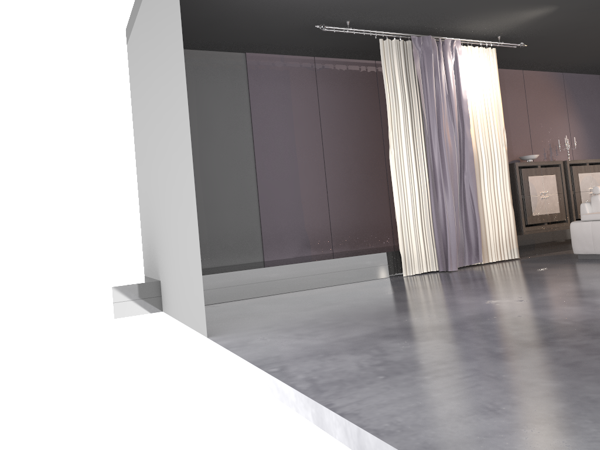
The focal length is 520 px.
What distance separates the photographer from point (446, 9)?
5913 millimetres

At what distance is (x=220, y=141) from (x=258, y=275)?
6.29ft

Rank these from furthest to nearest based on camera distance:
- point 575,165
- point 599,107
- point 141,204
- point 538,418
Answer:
1. point 599,107
2. point 575,165
3. point 141,204
4. point 538,418

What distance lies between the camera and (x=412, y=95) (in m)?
6.36

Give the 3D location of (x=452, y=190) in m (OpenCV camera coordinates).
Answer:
(1.82, -0.10, 6.21)

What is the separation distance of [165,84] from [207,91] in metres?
2.24

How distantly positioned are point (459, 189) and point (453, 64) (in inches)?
61.8

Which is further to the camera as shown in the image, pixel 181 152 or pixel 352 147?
pixel 352 147

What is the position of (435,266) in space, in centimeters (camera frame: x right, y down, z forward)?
(162, 80, 622)

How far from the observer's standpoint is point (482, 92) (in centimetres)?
684

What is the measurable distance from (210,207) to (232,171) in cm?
54

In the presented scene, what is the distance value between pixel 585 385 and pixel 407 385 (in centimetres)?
66

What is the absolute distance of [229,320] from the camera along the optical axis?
4148 millimetres

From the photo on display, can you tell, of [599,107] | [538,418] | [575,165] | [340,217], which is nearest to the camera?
[538,418]

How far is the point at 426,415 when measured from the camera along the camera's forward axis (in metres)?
1.81

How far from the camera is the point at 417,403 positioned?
1935 millimetres

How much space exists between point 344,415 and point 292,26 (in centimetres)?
495

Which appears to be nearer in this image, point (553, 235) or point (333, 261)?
point (333, 261)

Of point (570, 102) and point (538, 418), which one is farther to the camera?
point (570, 102)

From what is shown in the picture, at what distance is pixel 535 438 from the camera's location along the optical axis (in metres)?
1.55

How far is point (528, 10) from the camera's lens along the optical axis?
618cm

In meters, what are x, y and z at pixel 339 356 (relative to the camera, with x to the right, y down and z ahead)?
(0.21, 0.82, 2.72)

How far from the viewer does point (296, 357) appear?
109 inches
